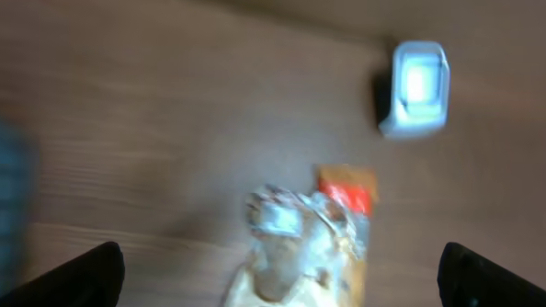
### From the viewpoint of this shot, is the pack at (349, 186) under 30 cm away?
no

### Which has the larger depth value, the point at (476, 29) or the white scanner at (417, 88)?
The point at (476, 29) is the farther one.

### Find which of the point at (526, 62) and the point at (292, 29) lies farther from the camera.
That's the point at (526, 62).

